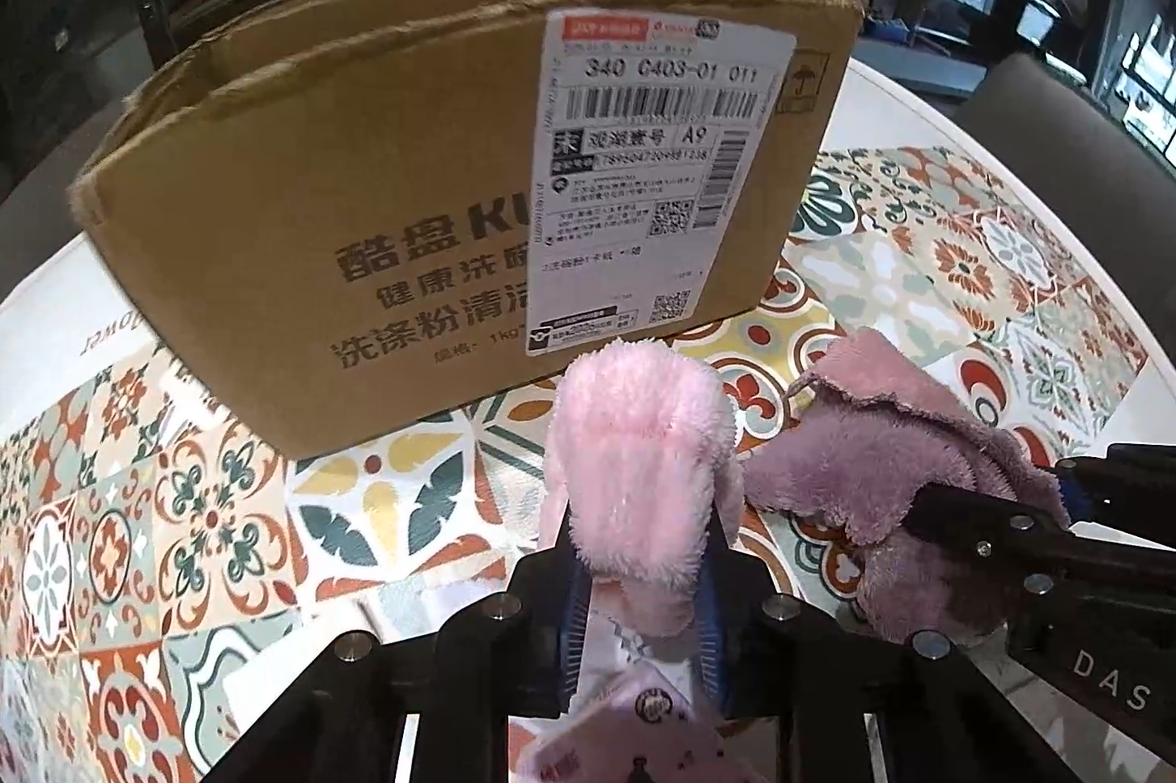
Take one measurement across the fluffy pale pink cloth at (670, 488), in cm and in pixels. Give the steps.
True size ≈ 4.6 cm
Edges: (545, 480), (742, 494)
Size in pixels = sqrt((742 - 545)^2 + (494 - 480)^2) = 197 px
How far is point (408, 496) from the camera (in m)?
0.17
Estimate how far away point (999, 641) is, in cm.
13.3
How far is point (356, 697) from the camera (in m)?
0.05
